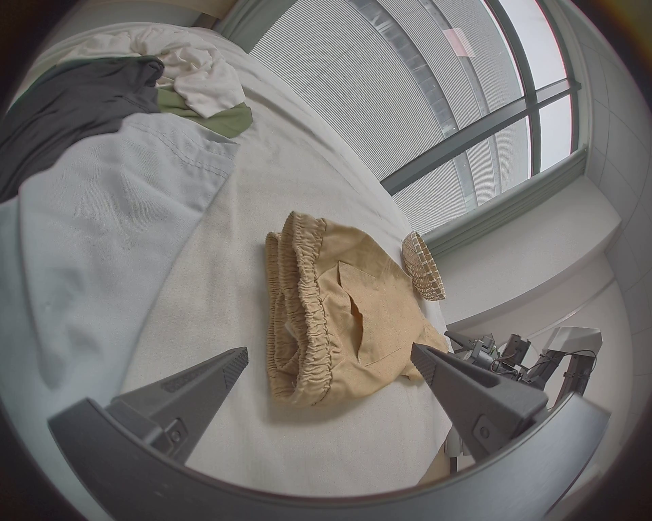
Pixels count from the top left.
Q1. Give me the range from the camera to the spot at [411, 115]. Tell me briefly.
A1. The depth is 0.894 meters.

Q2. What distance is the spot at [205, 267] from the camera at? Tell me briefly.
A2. Close to 0.122 meters.

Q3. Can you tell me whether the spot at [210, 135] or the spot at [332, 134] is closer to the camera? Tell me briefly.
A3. The spot at [210, 135] is closer to the camera.

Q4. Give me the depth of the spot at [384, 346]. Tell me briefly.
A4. 0.189 meters from the camera.

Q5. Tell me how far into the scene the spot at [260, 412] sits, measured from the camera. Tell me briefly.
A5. Looks like 0.100 meters.

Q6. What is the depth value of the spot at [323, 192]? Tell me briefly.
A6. It's about 0.335 meters away.

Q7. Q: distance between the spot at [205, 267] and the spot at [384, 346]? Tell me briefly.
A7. ~0.202 meters

